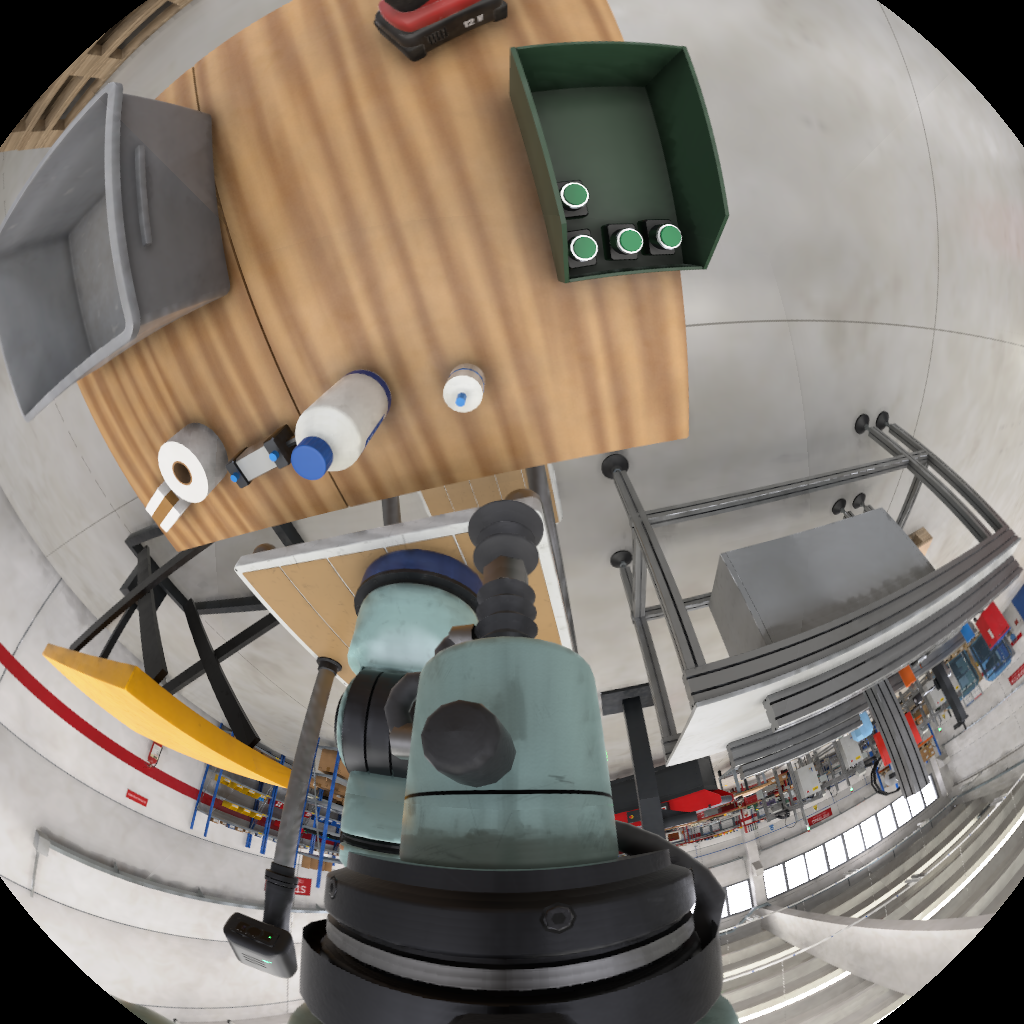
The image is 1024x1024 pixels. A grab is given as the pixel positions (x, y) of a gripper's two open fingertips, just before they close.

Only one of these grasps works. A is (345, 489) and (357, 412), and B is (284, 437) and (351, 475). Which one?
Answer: B

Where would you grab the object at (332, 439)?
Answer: [[289, 422], [347, 477]]

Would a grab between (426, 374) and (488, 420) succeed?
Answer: Yes

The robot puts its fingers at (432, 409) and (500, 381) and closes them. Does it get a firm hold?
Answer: Yes

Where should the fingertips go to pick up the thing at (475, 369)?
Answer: [[436, 383], [491, 399]]

